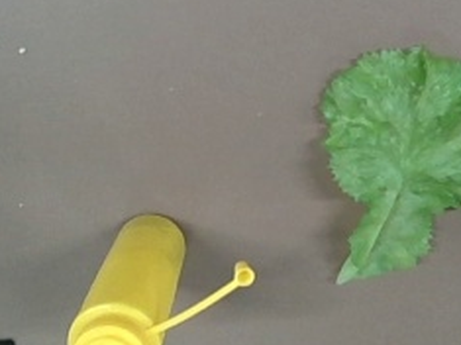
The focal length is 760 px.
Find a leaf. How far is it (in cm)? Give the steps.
Position in the image: (409, 142)
Edges: (403, 50), (423, 255)
Span in pixels = √((423 - 403)² + (255 - 50)²) = 206 px
Physical span ≈ 13.9 cm
Distance = focal length · physical span / span in pixels = 760 · 13.9 / 206 = 51.3 cm
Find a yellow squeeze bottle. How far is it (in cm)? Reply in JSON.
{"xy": [122, 322], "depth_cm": 38.2}
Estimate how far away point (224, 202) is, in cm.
52.0
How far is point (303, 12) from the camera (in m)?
0.496
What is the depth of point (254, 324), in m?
0.537
